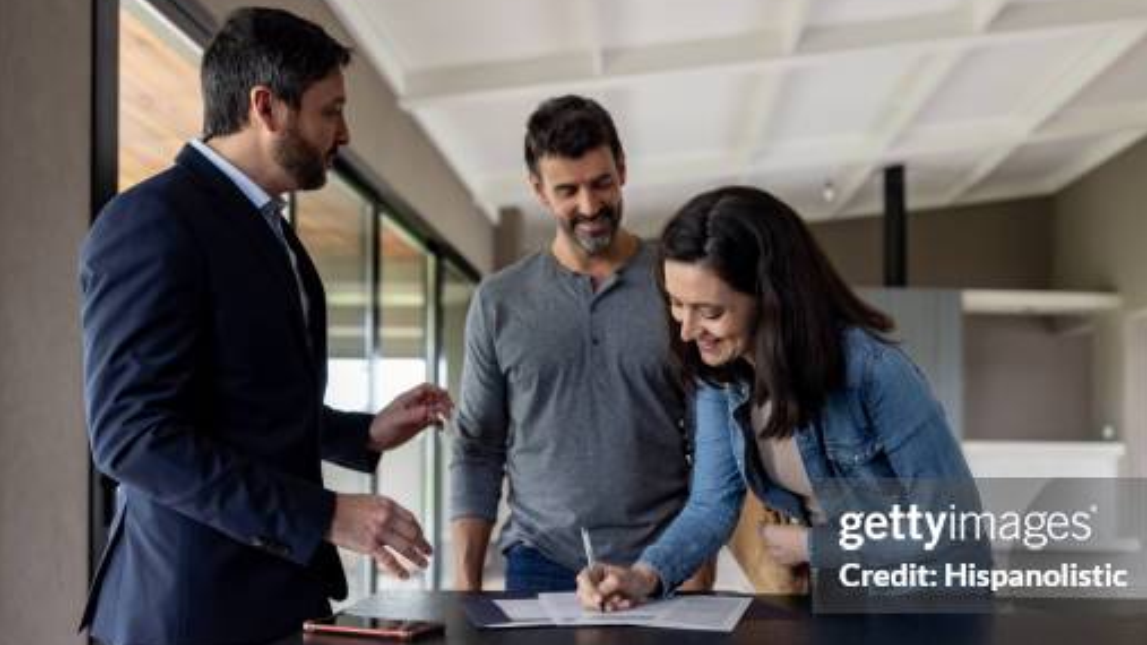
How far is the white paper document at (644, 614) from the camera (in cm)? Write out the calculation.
Edges: (541, 608), (746, 612)
Actual size ≈ 27.8 cm
Size in the image = sqrt((746 - 541)^2 + (612 - 608)^2) = 205 px
Focal length ≈ 1240 px
Depth = focal length * actual size / size in the image = 1240 * 27.8 / 205 = 168.2 cm
